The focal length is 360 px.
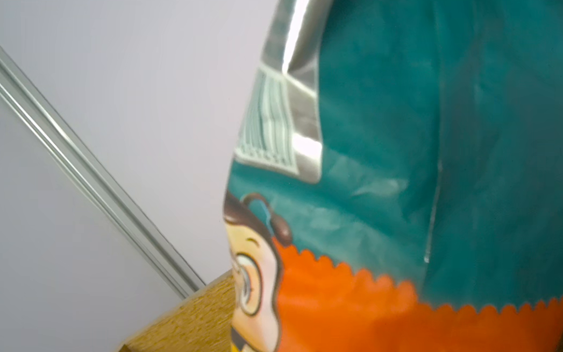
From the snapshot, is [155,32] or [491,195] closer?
[491,195]

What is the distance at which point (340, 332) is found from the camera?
0.07 m

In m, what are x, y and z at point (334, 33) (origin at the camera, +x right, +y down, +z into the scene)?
(0.011, -0.026, 0.072)

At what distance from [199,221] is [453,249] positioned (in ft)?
1.57

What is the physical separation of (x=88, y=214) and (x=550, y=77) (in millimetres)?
568

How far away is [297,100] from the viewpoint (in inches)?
2.92

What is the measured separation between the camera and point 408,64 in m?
0.07

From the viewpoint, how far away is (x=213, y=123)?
0.44 meters

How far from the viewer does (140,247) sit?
1.856ft

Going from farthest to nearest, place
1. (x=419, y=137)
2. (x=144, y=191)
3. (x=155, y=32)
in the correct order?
(x=144, y=191)
(x=155, y=32)
(x=419, y=137)

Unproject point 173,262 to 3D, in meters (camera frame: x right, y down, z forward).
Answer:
(-0.157, 0.125, 0.573)

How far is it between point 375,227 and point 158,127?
43.9 cm

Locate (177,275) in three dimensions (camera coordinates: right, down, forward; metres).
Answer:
(-0.152, 0.143, 0.572)

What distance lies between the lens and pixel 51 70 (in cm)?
49.9

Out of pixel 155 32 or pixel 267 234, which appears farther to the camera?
pixel 155 32

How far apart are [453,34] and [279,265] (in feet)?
0.19

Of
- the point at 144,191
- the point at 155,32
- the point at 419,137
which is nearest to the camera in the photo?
the point at 419,137

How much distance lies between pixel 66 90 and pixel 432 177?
53.2 cm

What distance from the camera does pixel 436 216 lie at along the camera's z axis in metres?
0.07

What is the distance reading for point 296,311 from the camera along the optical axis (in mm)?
79

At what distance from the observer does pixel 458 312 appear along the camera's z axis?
0.07 meters

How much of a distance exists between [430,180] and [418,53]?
24 millimetres
